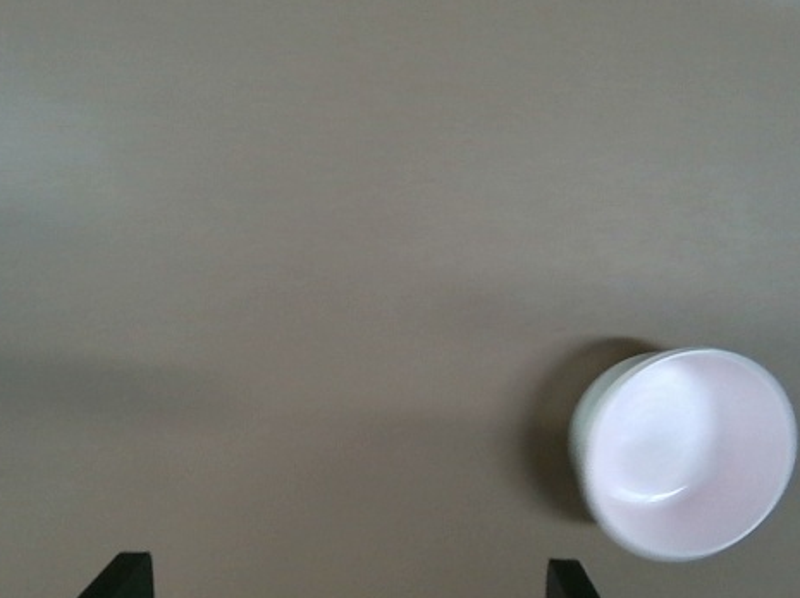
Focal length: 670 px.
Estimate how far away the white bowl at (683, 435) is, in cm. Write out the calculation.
Actual size ≈ 12.1 cm
Edge pixels: (579, 470), (795, 437)
Apparent size = √((795 − 579)² + (470 − 437)²) = 219 px
Distance from the camera = focal length × actual size / apparent size = 670 × 12.1 / 219 = 37.0 cm
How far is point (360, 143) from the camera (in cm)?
36.0
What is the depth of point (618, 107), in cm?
37.2
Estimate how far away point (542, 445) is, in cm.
39.7
